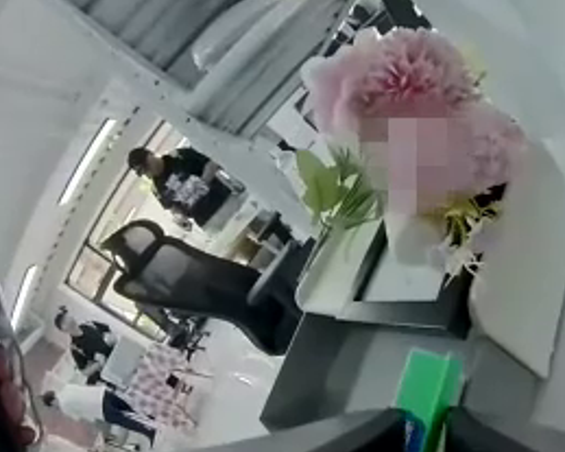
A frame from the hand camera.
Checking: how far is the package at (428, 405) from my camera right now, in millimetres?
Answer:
About 92 millimetres
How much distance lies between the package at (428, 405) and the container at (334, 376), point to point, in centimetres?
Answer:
About 25.0 centimetres
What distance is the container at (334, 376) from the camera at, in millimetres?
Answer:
About 323 millimetres
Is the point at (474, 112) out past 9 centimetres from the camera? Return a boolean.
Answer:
True
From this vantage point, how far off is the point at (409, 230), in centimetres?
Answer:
About 16.7 centimetres
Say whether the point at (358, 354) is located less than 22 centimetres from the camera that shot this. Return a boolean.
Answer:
False
